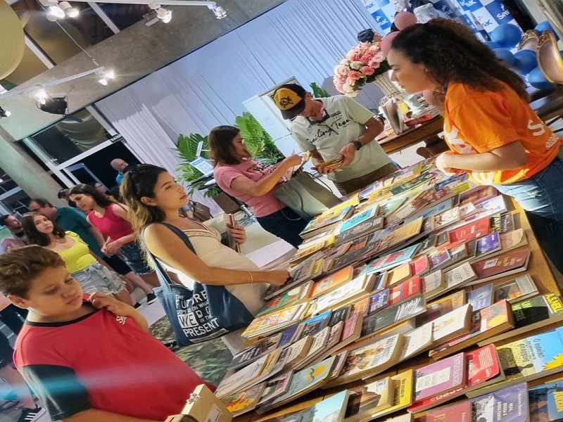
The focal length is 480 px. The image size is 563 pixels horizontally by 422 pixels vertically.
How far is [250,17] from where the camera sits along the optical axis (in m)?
9.06

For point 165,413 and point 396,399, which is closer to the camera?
point 396,399

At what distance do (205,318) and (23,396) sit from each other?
12.4 feet

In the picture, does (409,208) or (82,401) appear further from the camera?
(409,208)

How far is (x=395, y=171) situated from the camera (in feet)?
9.91

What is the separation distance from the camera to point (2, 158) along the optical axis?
8.98 meters

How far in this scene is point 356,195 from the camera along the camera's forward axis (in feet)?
9.29

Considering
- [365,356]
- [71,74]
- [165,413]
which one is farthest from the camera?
[71,74]

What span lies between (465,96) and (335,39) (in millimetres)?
8546

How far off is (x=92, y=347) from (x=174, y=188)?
780mm

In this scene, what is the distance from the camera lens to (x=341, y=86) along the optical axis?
12.3ft

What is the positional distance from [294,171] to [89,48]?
7.38 meters

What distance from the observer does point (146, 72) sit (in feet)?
30.7

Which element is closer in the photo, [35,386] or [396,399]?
[396,399]

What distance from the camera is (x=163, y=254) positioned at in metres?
1.90

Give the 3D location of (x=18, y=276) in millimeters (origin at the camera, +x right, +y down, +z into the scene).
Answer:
(-773, 193, 1403)

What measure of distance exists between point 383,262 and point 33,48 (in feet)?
30.1

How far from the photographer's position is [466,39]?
1450 millimetres

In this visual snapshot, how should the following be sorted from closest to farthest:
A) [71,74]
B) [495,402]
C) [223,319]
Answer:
[495,402], [223,319], [71,74]

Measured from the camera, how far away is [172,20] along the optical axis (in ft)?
28.7

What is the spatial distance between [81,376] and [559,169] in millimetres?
1581

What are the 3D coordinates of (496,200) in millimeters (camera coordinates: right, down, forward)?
(782, -37, 1736)

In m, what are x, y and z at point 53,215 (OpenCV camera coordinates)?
(-2.53, 0.05, 5.30)
